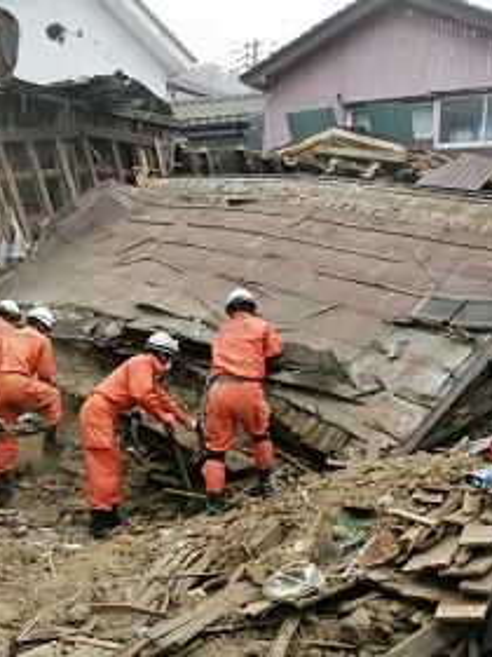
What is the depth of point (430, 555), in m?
4.736
